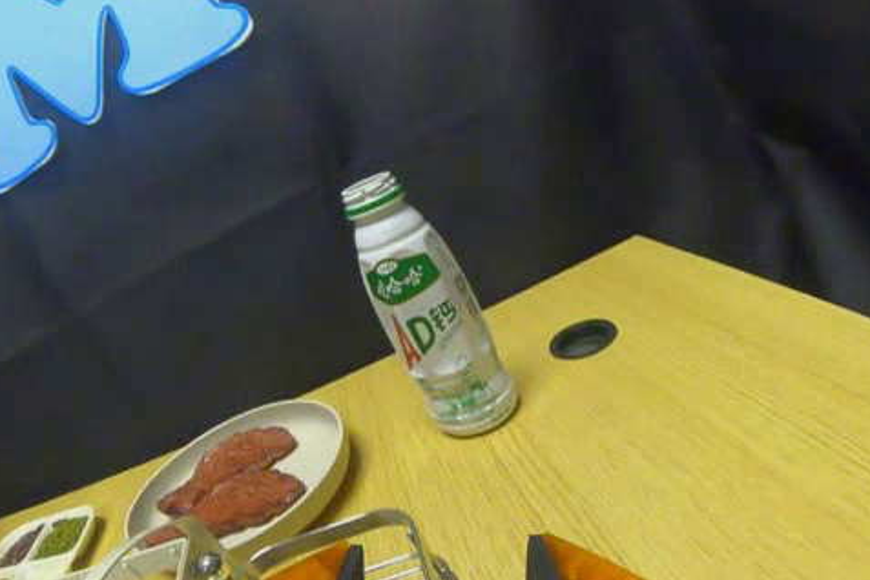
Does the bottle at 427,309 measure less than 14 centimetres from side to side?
Yes
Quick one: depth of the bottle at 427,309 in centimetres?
37.7 centimetres
